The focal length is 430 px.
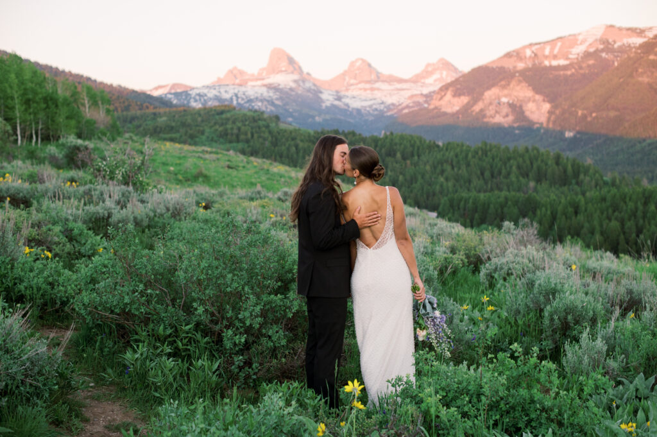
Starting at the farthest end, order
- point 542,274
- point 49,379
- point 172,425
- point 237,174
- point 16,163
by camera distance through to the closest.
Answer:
point 237,174 → point 16,163 → point 542,274 → point 49,379 → point 172,425

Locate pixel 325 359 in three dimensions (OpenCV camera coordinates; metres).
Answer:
(-0.02, 1.16, 3.52)

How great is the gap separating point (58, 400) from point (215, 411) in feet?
4.74

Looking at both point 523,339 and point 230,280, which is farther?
point 523,339

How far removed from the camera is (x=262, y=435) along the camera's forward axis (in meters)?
2.38

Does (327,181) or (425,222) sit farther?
(425,222)

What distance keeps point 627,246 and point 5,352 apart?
5032 centimetres

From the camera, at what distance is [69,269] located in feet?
19.7

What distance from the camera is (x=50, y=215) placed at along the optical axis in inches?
284

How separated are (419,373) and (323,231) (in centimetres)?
156

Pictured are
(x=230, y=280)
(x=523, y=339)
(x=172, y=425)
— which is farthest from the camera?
(x=523, y=339)

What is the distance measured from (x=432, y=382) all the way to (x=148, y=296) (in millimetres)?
3086

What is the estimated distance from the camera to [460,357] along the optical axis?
4.50 m

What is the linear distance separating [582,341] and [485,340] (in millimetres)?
883

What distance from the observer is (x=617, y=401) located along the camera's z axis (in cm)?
312

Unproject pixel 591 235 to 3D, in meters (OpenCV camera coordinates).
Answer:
(29.23, 1.85, 47.53)

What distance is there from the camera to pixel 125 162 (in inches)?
494

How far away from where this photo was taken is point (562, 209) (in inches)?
2096

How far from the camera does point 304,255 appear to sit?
11.7 feet

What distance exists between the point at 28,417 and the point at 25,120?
33055 mm

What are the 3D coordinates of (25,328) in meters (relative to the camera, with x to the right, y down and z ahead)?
(-2.73, 0.99, 3.86)

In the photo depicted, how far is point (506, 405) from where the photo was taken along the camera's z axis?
289 cm

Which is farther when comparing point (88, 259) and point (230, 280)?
point (88, 259)
